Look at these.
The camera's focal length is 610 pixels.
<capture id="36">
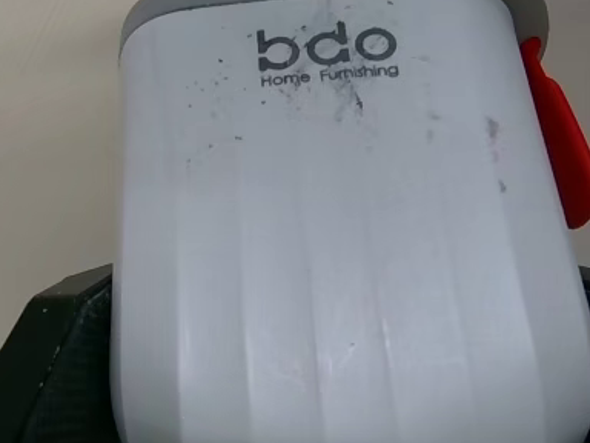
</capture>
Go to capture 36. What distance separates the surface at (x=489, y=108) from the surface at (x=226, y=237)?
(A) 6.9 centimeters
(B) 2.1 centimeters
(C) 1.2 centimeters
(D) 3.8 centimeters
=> D
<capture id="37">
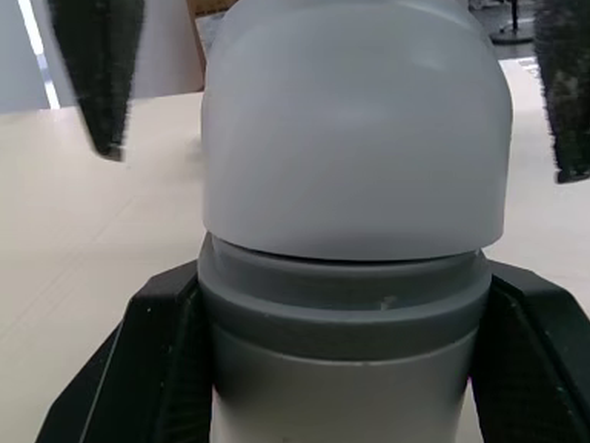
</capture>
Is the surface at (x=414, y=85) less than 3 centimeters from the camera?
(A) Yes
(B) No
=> B
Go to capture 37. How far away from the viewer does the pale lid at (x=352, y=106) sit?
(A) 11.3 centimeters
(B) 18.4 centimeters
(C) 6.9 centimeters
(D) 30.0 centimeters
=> C
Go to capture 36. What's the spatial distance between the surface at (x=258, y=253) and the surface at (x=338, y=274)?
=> 1.0 centimeters
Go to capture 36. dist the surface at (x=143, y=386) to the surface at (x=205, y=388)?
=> 0.8 centimeters
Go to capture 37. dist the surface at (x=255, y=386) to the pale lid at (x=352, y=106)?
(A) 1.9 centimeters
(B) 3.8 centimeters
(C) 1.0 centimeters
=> B
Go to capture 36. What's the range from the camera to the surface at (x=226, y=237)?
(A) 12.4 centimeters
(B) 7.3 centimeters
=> B
